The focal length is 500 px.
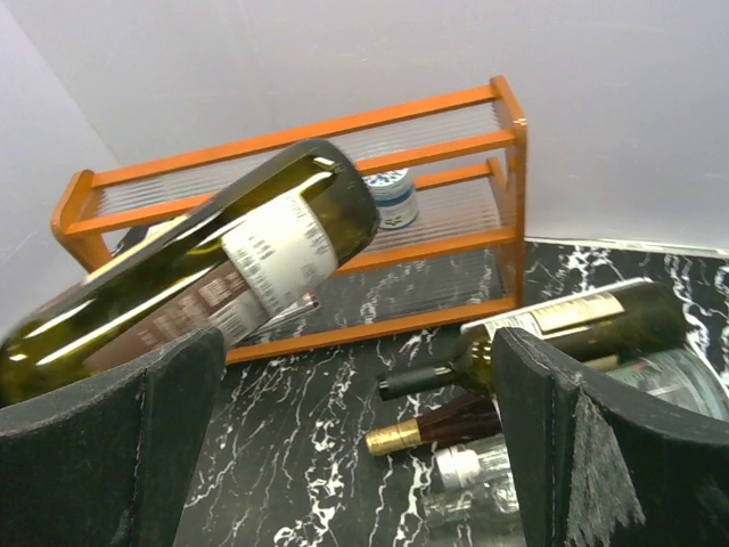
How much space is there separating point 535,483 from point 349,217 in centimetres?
16.9

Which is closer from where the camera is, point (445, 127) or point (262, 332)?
point (445, 127)

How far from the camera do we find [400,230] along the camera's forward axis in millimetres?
617

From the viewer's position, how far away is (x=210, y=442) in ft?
2.148

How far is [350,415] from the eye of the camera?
0.635 m

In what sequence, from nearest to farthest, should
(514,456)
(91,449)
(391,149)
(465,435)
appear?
(91,449)
(514,456)
(391,149)
(465,435)

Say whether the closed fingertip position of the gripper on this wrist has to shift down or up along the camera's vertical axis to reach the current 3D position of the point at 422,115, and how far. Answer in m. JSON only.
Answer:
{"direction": "up", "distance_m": 0.189}

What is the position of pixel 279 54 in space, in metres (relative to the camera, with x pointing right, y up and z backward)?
(-0.120, 0.312, -0.707)

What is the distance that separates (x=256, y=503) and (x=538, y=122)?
23.64 inches

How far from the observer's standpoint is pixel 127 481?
92mm

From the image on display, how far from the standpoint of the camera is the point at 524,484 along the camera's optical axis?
11.8cm

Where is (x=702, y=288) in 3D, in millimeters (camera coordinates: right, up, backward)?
(453, -20, -639)

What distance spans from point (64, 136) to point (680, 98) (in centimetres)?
97.2

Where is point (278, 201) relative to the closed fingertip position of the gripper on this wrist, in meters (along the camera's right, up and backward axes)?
(-0.040, 0.055, -0.096)

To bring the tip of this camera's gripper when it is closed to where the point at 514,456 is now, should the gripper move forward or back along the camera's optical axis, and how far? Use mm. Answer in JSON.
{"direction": "back", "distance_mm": 23}

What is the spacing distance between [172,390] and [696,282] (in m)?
0.728

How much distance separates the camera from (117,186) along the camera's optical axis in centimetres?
57.4

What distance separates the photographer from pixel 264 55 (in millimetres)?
718

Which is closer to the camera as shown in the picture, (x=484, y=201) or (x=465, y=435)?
(x=465, y=435)

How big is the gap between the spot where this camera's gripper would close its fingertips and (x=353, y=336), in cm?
54.3

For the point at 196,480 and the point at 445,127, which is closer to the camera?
the point at 445,127

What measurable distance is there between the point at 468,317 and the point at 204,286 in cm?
48.9

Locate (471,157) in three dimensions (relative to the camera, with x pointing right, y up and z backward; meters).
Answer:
(0.153, 0.166, -0.705)

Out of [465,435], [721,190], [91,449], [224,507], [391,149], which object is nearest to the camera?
[91,449]

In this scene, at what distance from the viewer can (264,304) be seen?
24.5 cm

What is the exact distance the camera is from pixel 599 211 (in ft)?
2.346

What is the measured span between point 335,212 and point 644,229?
62.3 cm
